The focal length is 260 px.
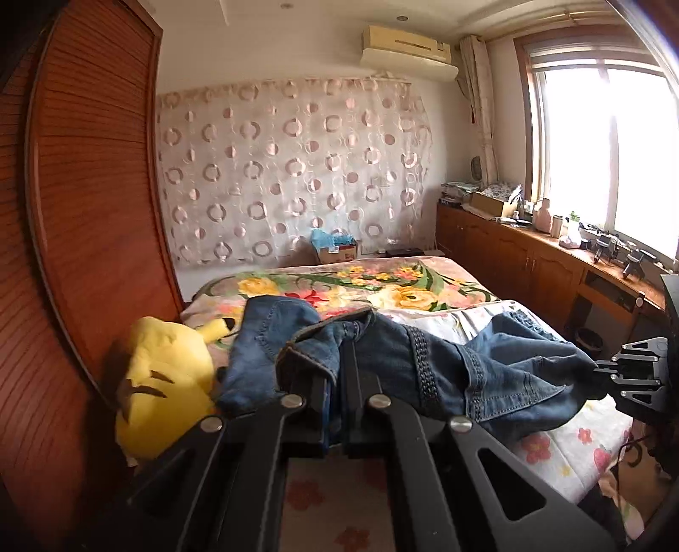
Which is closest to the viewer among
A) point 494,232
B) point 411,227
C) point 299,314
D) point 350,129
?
point 299,314

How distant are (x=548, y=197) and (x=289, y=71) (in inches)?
91.05

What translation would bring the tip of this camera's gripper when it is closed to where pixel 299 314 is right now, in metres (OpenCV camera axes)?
(-0.069, 0.026, 0.350)

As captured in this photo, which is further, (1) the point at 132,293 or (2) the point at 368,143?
(2) the point at 368,143

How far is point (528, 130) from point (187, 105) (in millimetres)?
2716

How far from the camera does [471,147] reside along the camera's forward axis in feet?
6.859

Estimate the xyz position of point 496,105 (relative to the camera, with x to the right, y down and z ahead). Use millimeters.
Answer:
(1424, -1571, 1603)

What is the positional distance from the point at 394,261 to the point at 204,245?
4.937 feet

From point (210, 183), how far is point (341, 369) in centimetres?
209.5

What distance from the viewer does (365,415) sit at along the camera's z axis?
0.076m

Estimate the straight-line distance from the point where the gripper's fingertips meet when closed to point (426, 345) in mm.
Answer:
60

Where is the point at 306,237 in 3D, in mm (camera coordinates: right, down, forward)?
(-260, -369, 2150)

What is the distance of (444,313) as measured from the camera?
22.62 inches

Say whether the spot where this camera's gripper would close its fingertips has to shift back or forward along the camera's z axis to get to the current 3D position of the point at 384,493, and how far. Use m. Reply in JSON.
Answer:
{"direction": "forward", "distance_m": 0.095}

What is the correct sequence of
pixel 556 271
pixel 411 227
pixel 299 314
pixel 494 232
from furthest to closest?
pixel 411 227 > pixel 494 232 > pixel 556 271 > pixel 299 314

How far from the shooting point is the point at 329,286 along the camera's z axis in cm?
133.5

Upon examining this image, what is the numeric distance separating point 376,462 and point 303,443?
27.7cm

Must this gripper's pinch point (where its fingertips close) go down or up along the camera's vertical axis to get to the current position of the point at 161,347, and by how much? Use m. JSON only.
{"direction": "down", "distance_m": 0.121}

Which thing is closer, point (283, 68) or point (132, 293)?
point (132, 293)

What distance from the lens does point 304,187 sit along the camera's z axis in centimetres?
198.0

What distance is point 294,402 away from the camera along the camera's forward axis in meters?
0.077

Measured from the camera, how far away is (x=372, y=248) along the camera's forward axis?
90.13 inches

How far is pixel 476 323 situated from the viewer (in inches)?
20.60

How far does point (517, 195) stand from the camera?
164.5 centimetres

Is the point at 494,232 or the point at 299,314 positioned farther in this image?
the point at 494,232

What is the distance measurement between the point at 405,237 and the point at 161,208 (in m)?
1.962

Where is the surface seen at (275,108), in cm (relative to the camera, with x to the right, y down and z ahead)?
(-47.8, -133.2, 164.5)
